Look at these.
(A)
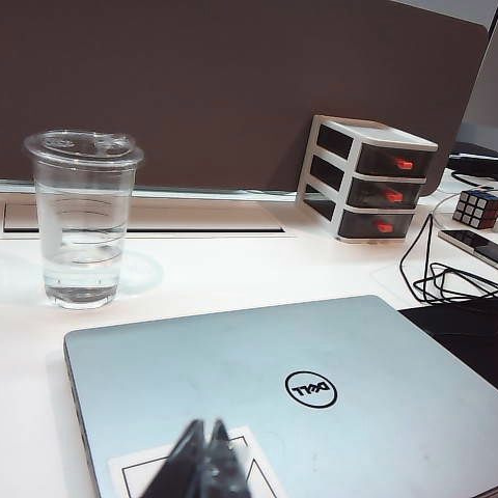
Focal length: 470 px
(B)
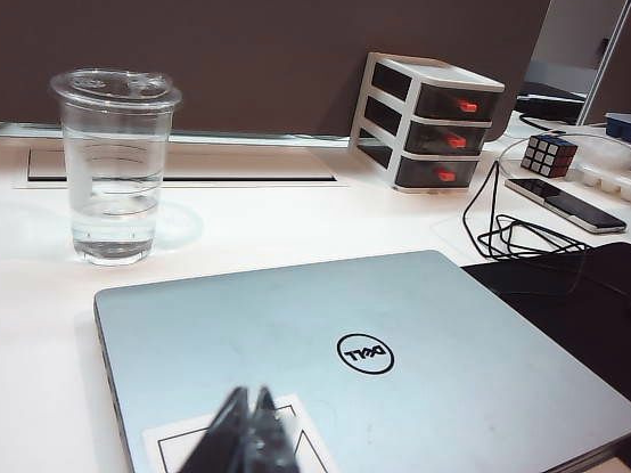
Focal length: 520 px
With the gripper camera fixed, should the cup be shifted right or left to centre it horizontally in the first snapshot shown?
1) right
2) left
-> 1) right
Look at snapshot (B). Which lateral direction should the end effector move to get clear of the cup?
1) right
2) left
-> 1) right
